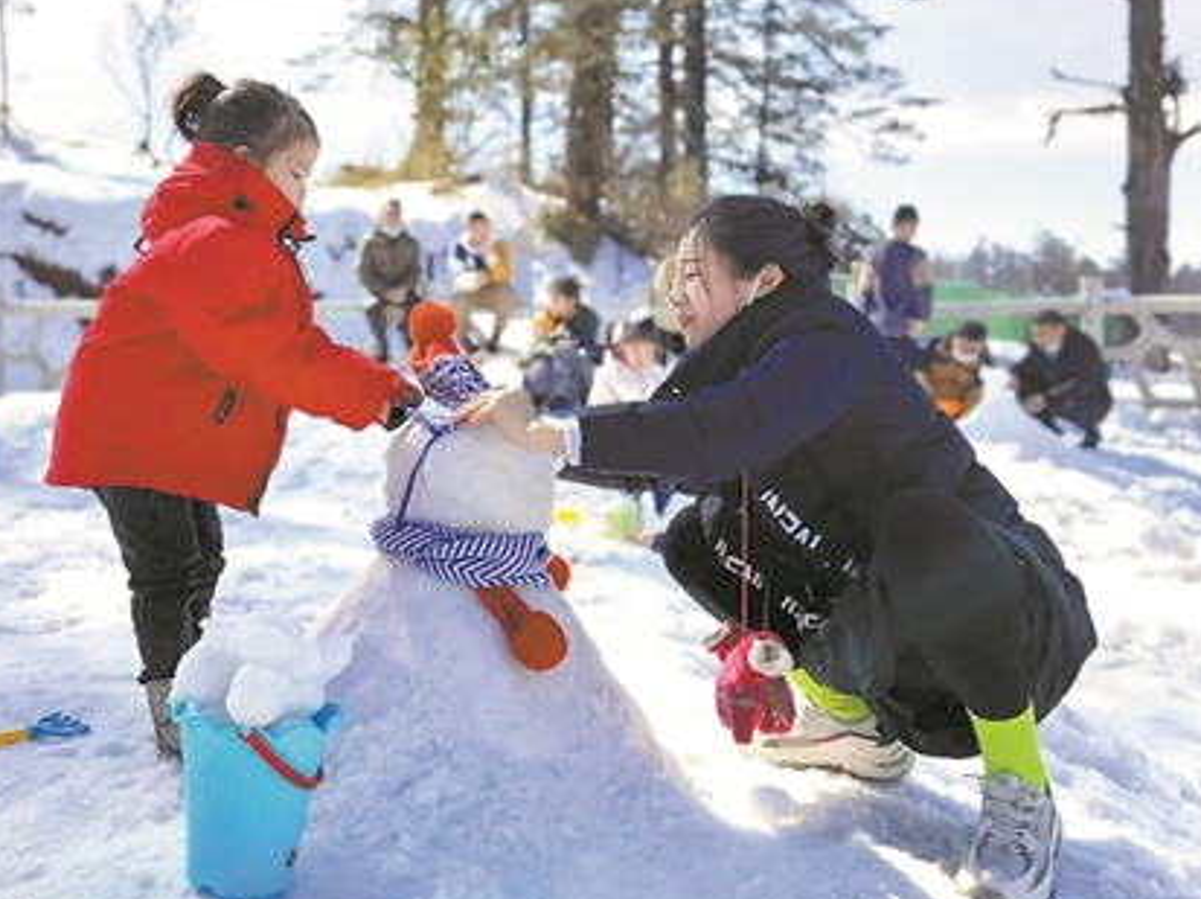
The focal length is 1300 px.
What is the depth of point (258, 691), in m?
1.920
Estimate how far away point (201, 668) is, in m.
2.008
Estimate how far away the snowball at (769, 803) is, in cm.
250.2
